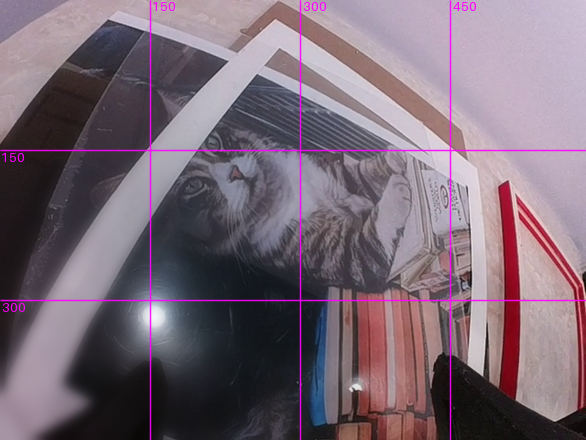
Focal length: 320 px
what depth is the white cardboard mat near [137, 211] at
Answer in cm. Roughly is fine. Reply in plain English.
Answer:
16 cm or so.
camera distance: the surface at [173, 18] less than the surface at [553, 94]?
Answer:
yep
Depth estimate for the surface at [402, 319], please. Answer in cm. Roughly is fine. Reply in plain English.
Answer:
Roughly 21 cm.
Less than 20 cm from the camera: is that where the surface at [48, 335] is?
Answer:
yep
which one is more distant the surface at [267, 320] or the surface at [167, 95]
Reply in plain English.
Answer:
The farther one is the surface at [167, 95].
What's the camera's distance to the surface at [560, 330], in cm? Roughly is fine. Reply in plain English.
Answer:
It's 36 cm away.
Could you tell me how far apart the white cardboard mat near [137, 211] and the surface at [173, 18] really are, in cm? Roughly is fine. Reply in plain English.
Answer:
I'd say 20 cm.
